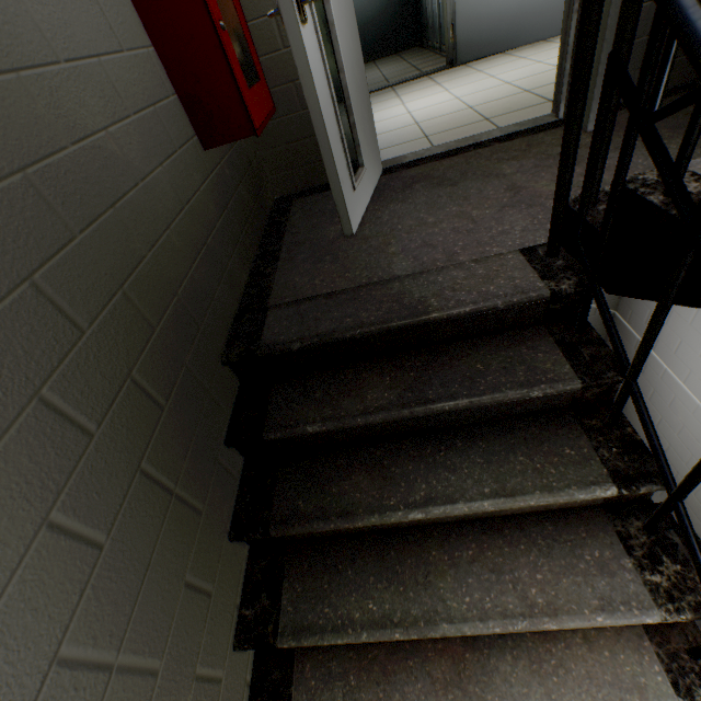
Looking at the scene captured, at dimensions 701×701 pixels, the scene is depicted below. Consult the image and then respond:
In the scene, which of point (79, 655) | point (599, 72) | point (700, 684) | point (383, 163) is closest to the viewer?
point (79, 655)

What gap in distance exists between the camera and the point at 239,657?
4.07ft

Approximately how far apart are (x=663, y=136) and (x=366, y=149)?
1.66 metres

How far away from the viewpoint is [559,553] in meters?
1.17

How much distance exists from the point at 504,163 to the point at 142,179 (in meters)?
2.03

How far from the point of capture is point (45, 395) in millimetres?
765

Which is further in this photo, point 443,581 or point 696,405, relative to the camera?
point 696,405

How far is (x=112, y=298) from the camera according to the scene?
3.27ft

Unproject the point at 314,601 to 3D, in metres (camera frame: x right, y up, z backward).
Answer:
(-0.13, -0.90, -1.25)

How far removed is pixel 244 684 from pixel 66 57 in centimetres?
208

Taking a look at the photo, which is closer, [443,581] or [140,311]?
[140,311]

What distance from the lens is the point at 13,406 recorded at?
701 millimetres

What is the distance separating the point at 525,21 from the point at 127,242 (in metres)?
5.73

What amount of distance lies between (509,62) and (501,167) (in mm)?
3190

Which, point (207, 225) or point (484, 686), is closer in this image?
point (484, 686)

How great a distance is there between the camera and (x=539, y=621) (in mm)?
1067

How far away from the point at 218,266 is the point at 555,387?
150 centimetres

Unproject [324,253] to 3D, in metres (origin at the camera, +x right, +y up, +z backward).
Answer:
(-0.14, 0.54, -1.96)

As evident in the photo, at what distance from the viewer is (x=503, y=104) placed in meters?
3.08

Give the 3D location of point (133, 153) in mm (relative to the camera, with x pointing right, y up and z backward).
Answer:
(-751, 679, -1210)

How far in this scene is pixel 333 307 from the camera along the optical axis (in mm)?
1575

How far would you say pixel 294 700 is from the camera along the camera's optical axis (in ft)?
3.98

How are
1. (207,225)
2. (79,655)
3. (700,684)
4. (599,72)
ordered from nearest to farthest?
(79,655)
(700,684)
(207,225)
(599,72)
